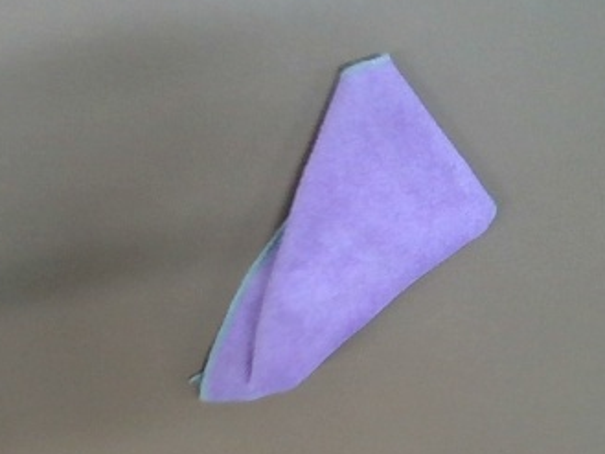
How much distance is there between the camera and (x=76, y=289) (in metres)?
0.480

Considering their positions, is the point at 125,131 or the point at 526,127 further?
the point at 526,127

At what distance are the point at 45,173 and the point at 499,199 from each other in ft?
0.993

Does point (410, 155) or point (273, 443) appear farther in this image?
point (273, 443)

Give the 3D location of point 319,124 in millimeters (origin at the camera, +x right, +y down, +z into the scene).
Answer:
(9, -66, 467)

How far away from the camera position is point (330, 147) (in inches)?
18.20

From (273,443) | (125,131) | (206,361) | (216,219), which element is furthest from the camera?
(273,443)

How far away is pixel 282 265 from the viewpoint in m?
0.474

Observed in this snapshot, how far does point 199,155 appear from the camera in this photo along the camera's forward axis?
0.462 meters

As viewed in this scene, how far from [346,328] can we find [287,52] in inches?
7.39

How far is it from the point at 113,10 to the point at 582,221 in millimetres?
339

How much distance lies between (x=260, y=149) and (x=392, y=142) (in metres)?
0.084

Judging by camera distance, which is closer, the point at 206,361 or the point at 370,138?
the point at 370,138

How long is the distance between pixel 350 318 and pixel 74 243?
19.5cm

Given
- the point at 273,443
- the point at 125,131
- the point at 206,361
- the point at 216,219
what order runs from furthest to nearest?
the point at 273,443 > the point at 206,361 > the point at 216,219 > the point at 125,131

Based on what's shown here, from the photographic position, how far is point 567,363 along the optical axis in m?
0.553

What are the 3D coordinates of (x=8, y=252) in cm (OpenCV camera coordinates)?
(-20.1, 1.7, 46.4)

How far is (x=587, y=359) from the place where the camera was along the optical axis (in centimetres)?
55.3

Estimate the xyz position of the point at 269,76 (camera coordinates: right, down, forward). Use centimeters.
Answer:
(-2.2, -9.4, 45.0)

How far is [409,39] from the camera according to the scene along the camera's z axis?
1.494ft

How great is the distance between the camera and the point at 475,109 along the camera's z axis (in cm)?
47.7

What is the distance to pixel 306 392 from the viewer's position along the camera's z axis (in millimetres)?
536

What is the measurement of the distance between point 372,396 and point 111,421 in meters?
0.199
